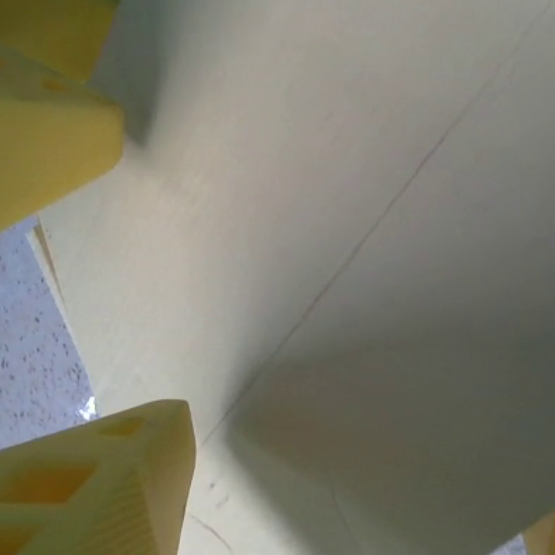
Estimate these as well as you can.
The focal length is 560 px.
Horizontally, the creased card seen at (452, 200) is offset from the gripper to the right.
